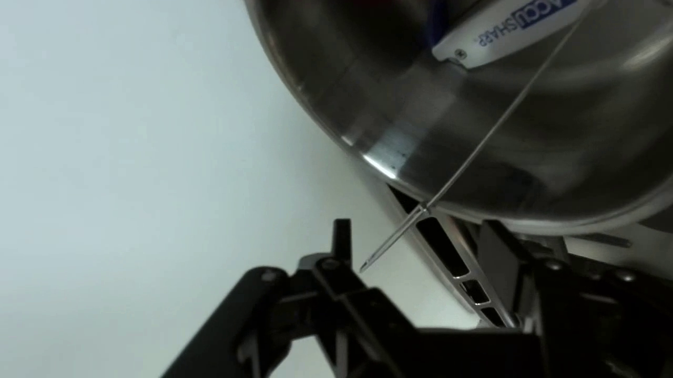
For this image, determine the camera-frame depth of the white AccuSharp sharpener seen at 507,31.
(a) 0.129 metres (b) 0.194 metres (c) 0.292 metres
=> (b) 0.194 metres
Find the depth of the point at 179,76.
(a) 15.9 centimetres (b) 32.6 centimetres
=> (b) 32.6 centimetres
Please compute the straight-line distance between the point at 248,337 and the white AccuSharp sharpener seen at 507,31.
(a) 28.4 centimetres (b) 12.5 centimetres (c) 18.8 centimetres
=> (c) 18.8 centimetres
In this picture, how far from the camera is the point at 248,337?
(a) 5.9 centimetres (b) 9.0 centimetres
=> (b) 9.0 centimetres
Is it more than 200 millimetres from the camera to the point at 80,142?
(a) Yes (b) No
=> (a) Yes
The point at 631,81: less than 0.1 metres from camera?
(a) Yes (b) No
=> (b) No
